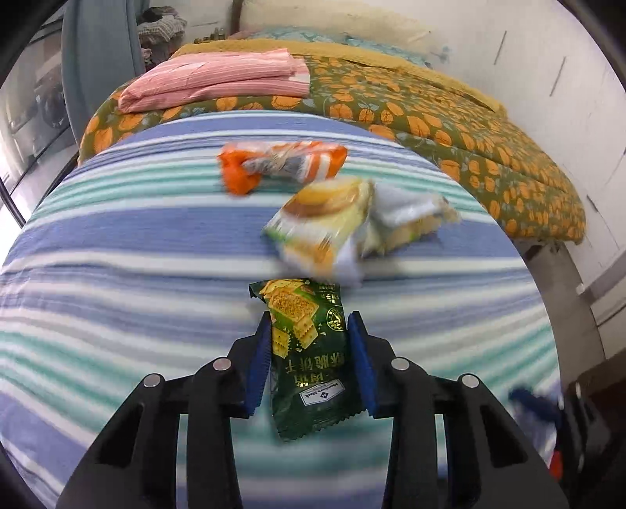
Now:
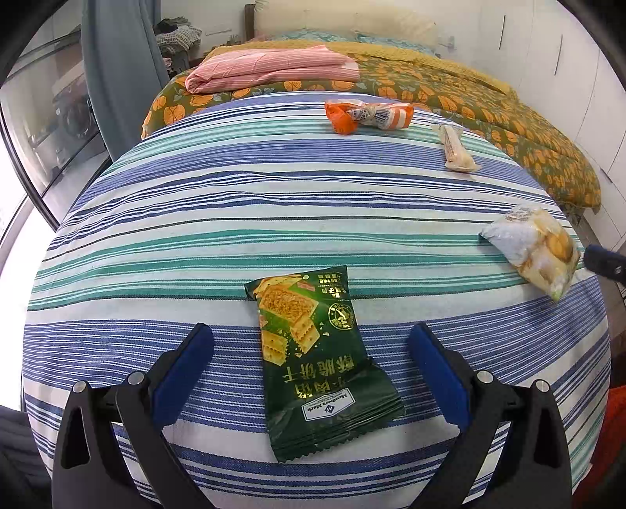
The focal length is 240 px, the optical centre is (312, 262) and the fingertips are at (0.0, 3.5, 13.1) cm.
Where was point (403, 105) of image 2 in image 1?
[328, 148]
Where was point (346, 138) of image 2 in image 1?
[238, 203]
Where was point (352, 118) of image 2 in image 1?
[248, 173]
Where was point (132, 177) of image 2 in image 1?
[39, 242]
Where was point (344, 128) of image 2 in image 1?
[237, 188]
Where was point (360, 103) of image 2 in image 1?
[269, 147]
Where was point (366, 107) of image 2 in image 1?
[274, 154]
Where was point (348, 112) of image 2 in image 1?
[242, 166]
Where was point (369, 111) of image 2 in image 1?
[276, 160]
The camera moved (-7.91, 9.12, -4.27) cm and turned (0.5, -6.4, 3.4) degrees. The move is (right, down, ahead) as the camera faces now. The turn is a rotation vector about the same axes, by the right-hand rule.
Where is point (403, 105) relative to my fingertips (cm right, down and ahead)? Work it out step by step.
In image 1: (328, 148)
Lens distortion: too large to triangulate
Estimated depth ~ 22.8 cm
Right of the camera ~ 11.0 cm
Down from the camera ~ -18.8 cm
From the fingertips = (right, down, depth) - fingertips = (11.0, -18.8, 22.8) - (0.0, 3.5, 13.1) = (11.0, -22.3, 9.7) cm
Between the fingers? no
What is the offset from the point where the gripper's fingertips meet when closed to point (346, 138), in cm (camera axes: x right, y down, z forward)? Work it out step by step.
In image 1: (238, 203)
Lens distortion: too large to triangulate
Estimated depth ~ 23.4 cm
Right of the camera ~ 3.7 cm
Down from the camera ~ -13.4 cm
From the fingertips = (right, down, depth) - fingertips = (3.7, -13.4, 23.4) - (0.0, 3.5, 13.1) = (3.7, -16.9, 10.3) cm
Between the fingers? no
